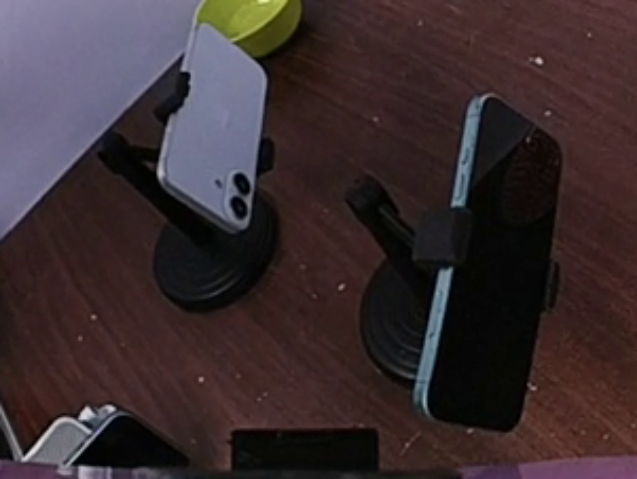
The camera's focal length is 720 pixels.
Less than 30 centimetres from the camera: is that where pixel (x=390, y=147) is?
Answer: no
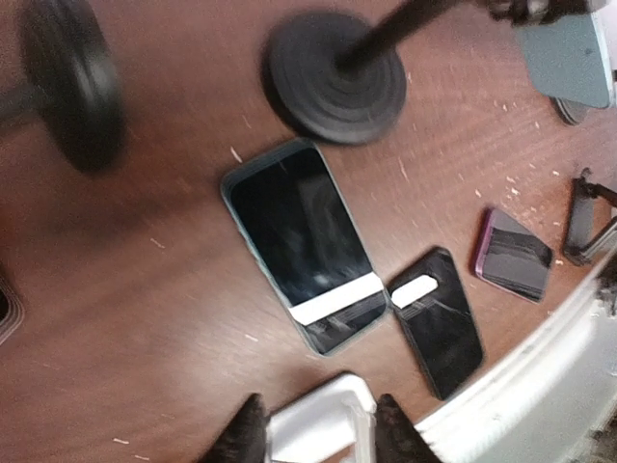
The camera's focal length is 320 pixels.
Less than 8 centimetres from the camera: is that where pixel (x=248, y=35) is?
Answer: no
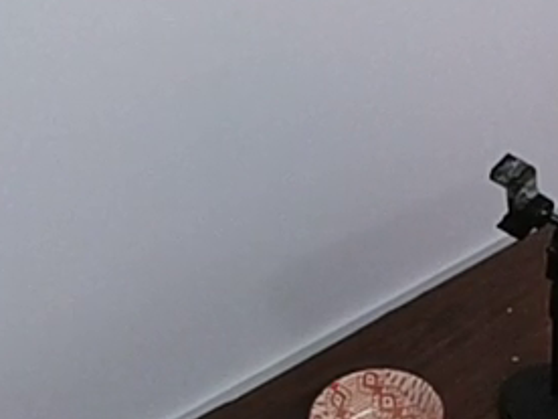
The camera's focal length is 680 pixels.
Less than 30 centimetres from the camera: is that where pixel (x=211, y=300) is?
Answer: no
